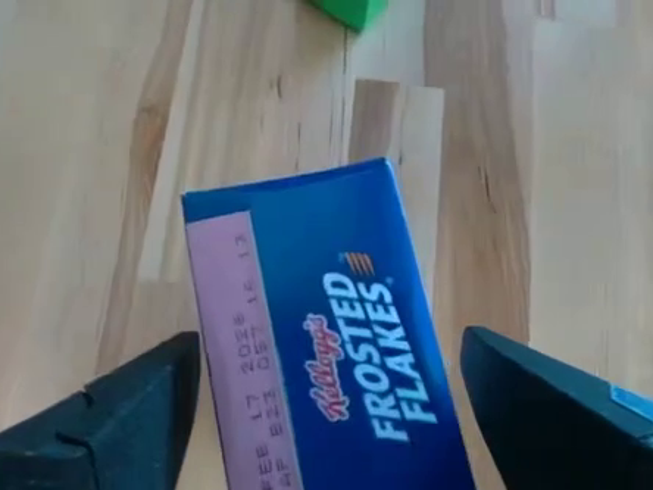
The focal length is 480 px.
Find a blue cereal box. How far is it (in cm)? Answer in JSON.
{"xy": [325, 374], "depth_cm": 8.7}
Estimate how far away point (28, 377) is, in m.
0.201
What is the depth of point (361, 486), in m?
0.082
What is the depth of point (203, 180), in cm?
22.2
